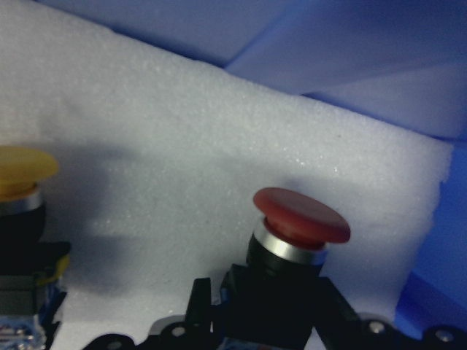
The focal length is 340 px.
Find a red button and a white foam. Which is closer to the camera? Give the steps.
Red button: at (305, 222), depth ≈ 13.6 cm
White foam: at (166, 142), depth ≈ 17.1 cm
Depths: 13.6 < 17.1
Closer: red button
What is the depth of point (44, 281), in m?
0.138
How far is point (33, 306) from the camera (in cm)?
13.5
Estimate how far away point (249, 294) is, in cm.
13.4
